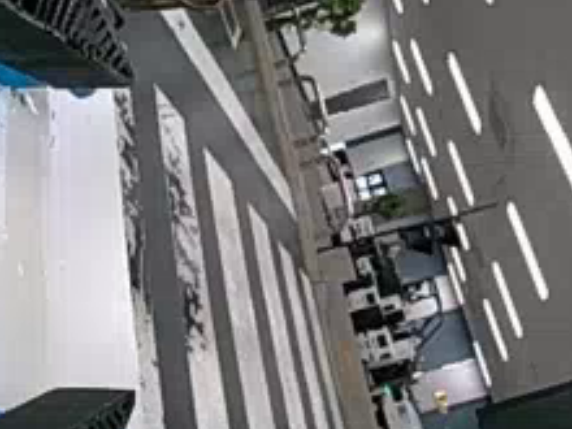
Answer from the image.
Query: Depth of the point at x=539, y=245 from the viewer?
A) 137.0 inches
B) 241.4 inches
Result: B
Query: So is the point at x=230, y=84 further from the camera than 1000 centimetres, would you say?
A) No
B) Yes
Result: A
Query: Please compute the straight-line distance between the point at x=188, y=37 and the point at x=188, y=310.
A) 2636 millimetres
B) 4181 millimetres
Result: A
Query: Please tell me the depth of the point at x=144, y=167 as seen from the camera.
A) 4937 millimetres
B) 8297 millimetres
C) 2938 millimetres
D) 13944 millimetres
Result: C
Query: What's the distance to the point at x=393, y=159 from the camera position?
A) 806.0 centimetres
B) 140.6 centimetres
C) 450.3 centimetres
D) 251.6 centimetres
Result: A
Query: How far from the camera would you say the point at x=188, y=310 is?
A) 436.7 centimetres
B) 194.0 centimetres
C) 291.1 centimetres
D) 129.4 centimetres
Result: C
